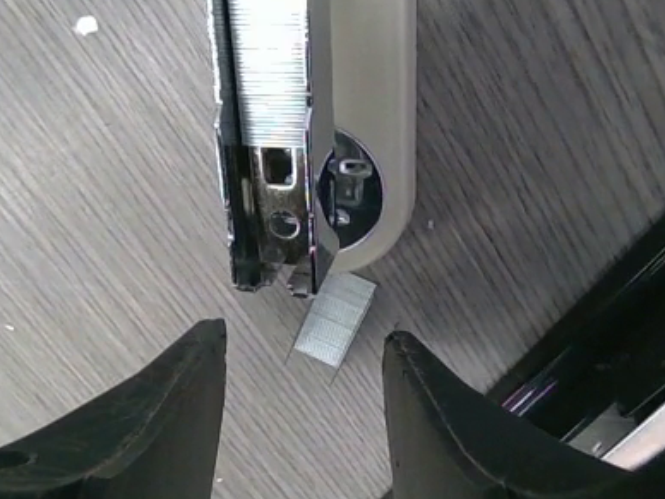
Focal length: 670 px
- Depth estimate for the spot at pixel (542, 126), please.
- About 12.5 cm from the camera.
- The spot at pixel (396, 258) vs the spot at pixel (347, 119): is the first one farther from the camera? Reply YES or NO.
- YES
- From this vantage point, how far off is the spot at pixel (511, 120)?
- I'd say 12.6 cm.
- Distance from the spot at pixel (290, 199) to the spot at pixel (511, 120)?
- Somewhere around 4.6 cm.
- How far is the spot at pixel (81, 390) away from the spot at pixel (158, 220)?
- About 7.1 cm, straight-line.
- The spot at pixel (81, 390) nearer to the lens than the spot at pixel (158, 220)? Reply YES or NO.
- NO
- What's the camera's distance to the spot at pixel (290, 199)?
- Close to 11.1 cm.
